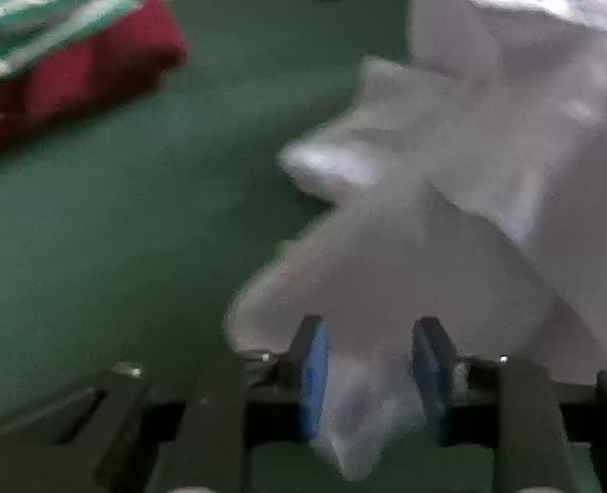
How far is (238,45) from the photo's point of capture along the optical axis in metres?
0.424

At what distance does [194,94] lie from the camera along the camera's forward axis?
384 millimetres

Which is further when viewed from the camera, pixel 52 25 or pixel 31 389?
pixel 52 25

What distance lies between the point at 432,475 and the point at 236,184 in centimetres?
18.4

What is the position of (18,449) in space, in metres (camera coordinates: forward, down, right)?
(0.072, 0.028, -0.040)

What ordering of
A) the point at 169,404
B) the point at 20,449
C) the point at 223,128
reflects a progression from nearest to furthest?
the point at 20,449
the point at 169,404
the point at 223,128

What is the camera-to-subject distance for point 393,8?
1.374ft

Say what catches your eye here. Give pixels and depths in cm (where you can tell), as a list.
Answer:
- green table [50, 263]: 29.5 cm
- white garment [552, 167]

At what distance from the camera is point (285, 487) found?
0.187 metres

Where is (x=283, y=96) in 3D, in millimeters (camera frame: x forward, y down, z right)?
(358, -92, -13)

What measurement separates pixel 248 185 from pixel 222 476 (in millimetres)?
241

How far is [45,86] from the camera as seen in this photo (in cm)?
35.2

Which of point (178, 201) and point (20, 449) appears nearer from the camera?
point (20, 449)

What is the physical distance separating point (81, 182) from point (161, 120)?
0.067 meters

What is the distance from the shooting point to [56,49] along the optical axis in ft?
1.187

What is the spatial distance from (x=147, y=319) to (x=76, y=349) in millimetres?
37

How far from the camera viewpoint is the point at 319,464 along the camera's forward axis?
7.50 inches

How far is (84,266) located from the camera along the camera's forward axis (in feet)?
0.942
